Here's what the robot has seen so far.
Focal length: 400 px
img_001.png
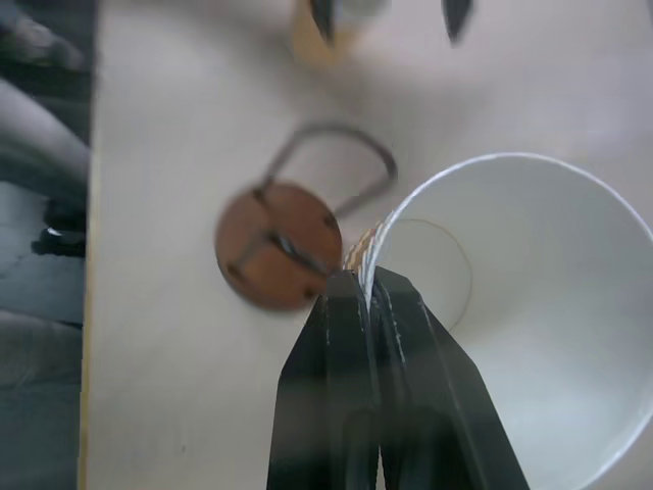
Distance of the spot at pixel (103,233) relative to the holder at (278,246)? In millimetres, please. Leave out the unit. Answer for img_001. 127
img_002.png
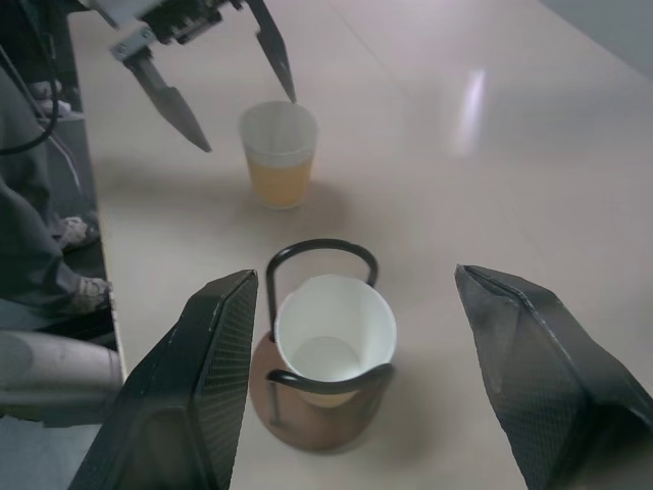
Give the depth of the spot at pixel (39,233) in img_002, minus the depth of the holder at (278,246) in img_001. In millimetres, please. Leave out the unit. 600
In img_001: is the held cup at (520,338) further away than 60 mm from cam Yes.
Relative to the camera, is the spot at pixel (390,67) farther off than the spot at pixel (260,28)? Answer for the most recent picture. Yes.
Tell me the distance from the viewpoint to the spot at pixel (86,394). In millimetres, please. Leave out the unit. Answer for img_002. 467
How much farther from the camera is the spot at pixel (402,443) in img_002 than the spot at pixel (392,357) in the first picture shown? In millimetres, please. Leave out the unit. 225
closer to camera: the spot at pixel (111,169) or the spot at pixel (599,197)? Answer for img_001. spot at pixel (599,197)
